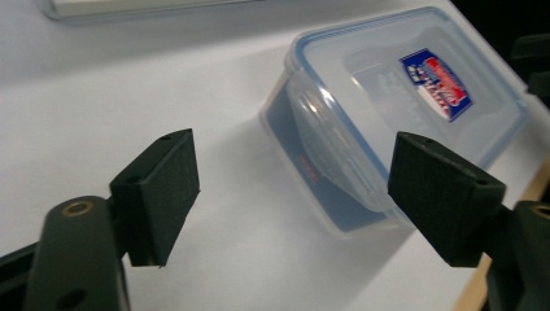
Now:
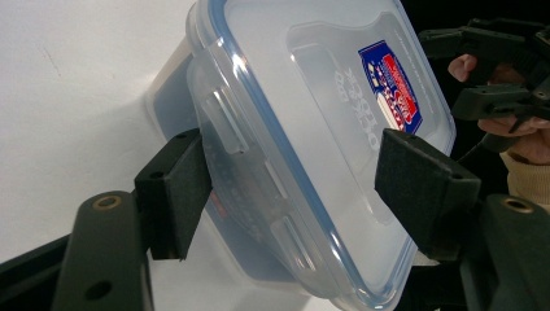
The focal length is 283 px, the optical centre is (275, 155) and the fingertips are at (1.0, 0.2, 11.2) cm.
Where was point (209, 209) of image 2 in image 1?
[304, 178]
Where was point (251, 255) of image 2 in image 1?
[337, 209]
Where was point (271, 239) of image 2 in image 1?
[347, 179]
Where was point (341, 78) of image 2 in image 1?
[384, 78]
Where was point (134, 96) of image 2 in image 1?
[254, 114]
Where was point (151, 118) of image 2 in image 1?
[266, 127]
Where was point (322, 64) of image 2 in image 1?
[369, 72]
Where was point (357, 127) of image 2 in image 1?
[398, 107]
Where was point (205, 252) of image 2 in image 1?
[301, 212]
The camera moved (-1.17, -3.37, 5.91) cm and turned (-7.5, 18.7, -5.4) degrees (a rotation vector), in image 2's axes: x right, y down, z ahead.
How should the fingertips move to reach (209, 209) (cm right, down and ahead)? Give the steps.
Match in image 1: (304, 178)
Lens distortion: small
Corrected for the turn = (304, 178) rotated by (7.5, -18.7, 5.4) degrees = (210, 139)
Shift in y = 139 - 209 = -70 px
Pixels from centre = 139 - 155 = -16 px
Depth = (focal length · move down - pixels from centre · move ahead) / shift = (283 · (-3.37) - (-16) · 5.91) / (-70) = (-953.71 - (-94.56)) / (-70) = -859.15 / (-70) = 12.3 cm
Right of the camera = (x - centre x) · depth / focal length = (209 - 275) · 12.3 / 283 = -2.9 cm
Down from the camera = (y - centre y) · depth / focal length = (209 - 155) · 12.3 / 283 = 2.3 cm
From the fingertips = (right, down, depth) - fingertips = (-2.9, 2.3, 12.3) - (1.0, 0.2, 11.2) = (-3.9, 2.1, 1.1) cm
Between the fingers? no
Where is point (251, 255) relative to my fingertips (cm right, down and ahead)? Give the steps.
Match in image 1: (337, 209)
Lens distortion: small
Corrected for the turn = (337, 209) rotated by (7.5, -18.7, 5.4) degrees = (240, 172)
Shift in y = 172 - 255 = -83 px
Pixels from centre = 172 - 155 = 17 px
Depth = (focal length · move down - pixels from centre · move ahead) / shift = (283 · (-3.37) - 17 · 5.91) / (-83) = (-953.71 - 100.47) / (-83) = -1054.18 / (-83) = 12.7 cm
Right of the camera = (x - centre x) · depth / focal length = (251 - 275) · 12.7 / 283 = -1.1 cm
Down from the camera = (y - centre y) · depth / focal length = (255 - 155) · 12.7 / 283 = 4.5 cm
From the fingertips = (right, down, depth) - fingertips = (-1.1, 4.5, 12.7) - (1.0, 0.2, 11.2) = (-2.1, 4.3, 1.5) cm
Between the fingers? no
